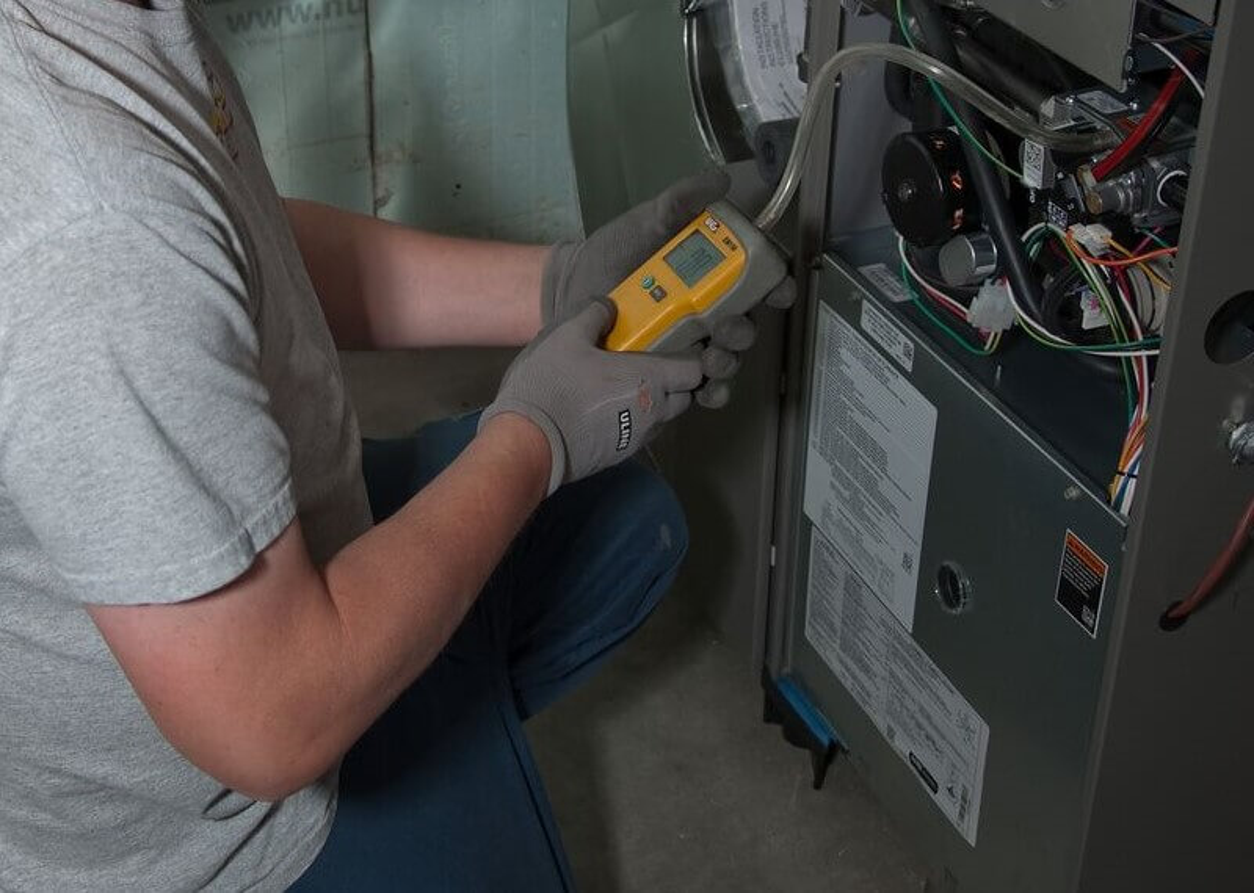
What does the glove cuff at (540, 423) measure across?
about 0.3 feet
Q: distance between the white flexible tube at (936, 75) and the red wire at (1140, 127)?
about 0.7 feet
